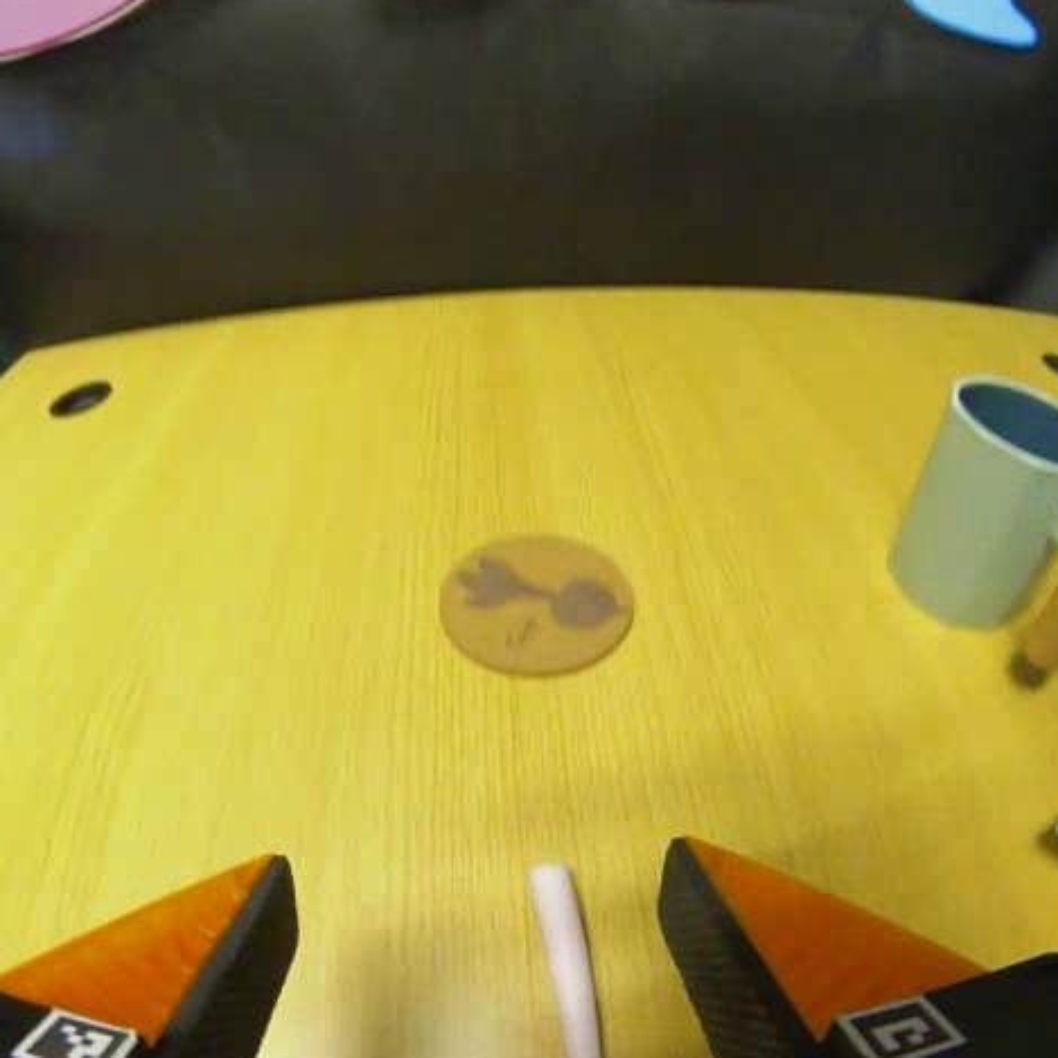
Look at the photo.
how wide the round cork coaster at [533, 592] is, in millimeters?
72 mm
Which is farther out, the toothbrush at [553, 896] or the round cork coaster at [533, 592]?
the round cork coaster
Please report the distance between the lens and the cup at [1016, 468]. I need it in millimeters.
188 mm
